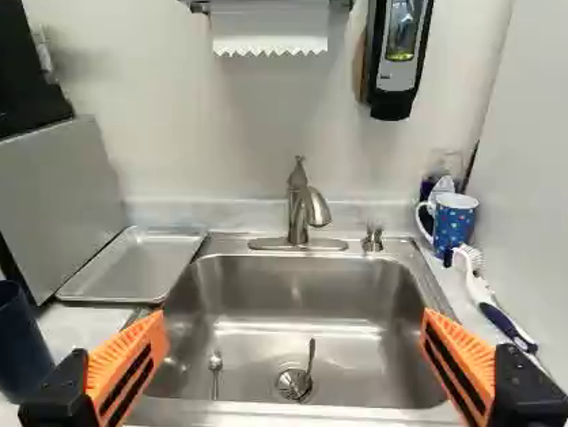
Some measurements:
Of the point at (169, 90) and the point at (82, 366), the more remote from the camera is the point at (169, 90).
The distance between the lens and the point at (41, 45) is 68 centimetres.
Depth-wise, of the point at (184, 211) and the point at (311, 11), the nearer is the point at (311, 11).
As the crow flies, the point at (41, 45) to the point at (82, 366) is 80 centimetres.
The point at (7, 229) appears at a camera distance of 53 centimetres.
